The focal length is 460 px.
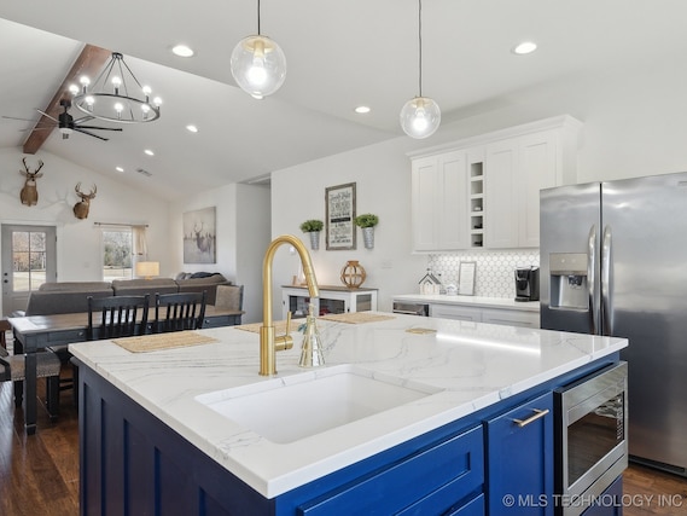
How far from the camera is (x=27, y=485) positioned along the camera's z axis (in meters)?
2.51

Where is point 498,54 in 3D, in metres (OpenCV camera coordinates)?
(1.04, -1.36, 3.08)

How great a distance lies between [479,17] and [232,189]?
6.31m

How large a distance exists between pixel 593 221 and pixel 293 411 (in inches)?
95.7

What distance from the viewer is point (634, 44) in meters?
2.99

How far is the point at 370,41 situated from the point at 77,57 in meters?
4.23

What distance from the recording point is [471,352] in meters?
1.63

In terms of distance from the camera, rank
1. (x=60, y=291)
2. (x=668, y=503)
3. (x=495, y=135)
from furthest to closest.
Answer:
1. (x=60, y=291)
2. (x=495, y=135)
3. (x=668, y=503)

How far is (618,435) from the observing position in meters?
1.73

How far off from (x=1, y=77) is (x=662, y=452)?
7140mm

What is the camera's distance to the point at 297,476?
726 millimetres

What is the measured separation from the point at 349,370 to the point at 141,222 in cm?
1016

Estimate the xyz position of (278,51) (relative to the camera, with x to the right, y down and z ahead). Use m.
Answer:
(-0.27, -0.86, 1.89)

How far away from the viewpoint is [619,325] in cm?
280

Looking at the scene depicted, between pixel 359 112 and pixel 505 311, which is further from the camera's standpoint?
pixel 359 112

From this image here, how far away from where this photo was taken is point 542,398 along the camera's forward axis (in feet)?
4.40

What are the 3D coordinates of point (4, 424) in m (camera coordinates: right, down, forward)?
(-2.56, 1.26, 3.40)

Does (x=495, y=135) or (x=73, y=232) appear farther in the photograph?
(x=73, y=232)

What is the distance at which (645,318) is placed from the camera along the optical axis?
271 centimetres

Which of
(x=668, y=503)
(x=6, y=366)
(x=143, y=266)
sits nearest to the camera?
(x=668, y=503)

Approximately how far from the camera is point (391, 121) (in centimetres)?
447

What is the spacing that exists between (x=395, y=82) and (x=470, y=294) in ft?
6.80

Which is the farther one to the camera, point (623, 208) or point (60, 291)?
point (60, 291)
